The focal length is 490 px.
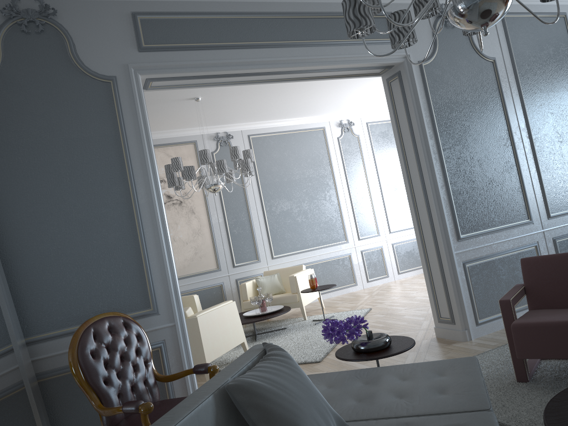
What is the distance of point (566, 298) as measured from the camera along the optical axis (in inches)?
111

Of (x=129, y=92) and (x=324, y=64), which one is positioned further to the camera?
(x=324, y=64)

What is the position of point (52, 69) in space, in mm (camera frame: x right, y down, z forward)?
(-1330, -776, 2831)

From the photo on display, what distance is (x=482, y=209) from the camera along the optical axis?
392 centimetres

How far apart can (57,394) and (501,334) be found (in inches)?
120

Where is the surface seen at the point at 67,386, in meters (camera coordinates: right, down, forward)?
(-1.16, 0.98, 2.64)

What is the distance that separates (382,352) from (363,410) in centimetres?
64

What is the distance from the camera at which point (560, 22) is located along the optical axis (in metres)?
4.58

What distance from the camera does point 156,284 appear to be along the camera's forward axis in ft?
9.48

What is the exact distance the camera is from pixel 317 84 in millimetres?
5912

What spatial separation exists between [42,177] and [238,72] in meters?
1.41

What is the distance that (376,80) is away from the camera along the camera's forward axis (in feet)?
20.5

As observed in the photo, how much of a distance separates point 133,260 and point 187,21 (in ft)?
5.13

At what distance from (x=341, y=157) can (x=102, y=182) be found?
529cm

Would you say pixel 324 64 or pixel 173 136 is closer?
pixel 324 64

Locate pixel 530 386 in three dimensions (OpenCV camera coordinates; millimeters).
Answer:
(1299, 963, 2597)

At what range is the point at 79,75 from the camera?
2882 millimetres

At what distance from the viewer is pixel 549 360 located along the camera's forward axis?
2932 mm

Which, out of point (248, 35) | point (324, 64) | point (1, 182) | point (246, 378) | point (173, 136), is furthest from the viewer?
point (173, 136)

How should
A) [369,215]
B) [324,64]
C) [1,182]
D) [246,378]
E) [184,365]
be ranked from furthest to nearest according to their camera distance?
[369,215] > [324,64] > [184,365] > [1,182] > [246,378]

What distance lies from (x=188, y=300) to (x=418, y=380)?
14.1 feet

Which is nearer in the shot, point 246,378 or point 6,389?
point 246,378

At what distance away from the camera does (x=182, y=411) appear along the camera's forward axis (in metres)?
1.19
